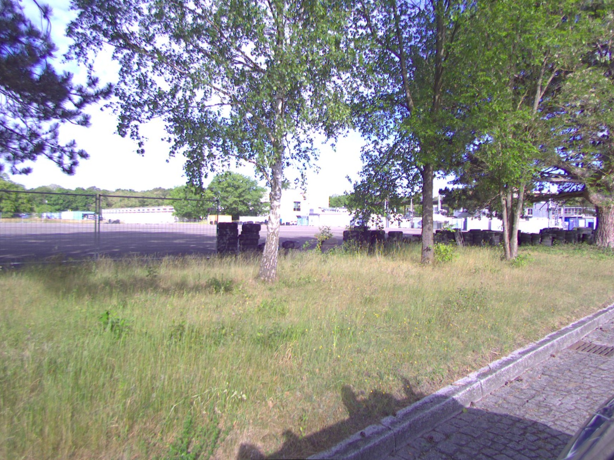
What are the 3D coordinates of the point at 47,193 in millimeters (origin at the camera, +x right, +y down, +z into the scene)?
(-6919, -929, 9994)

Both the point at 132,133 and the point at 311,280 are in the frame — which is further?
the point at 132,133

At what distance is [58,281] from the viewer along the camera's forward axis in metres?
5.86

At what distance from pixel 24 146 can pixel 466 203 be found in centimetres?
1618

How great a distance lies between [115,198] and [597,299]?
1172cm

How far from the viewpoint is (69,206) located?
10.4m

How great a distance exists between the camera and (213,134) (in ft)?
23.0

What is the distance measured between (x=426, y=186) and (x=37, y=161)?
30.6 feet

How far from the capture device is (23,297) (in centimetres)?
497

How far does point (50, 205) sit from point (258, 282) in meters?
6.71

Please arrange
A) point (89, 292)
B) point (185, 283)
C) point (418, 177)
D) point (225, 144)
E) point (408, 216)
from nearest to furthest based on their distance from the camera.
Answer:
point (89, 292)
point (185, 283)
point (225, 144)
point (418, 177)
point (408, 216)

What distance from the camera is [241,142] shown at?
837 centimetres

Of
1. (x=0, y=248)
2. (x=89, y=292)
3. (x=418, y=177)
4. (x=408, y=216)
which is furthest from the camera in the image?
(x=0, y=248)

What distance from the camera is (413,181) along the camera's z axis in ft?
38.6

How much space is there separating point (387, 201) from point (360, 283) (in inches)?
268

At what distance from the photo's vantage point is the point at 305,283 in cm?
702

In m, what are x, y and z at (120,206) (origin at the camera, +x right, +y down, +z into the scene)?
(-5.46, -0.66, 11.04)

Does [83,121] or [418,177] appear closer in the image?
[83,121]

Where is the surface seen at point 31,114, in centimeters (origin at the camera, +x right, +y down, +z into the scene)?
(-500, -202, 679)

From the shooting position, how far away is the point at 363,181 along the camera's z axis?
13.5 meters

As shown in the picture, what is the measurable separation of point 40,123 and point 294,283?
5.89 m

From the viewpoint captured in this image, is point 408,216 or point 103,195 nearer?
point 103,195

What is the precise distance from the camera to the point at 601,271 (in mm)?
9791
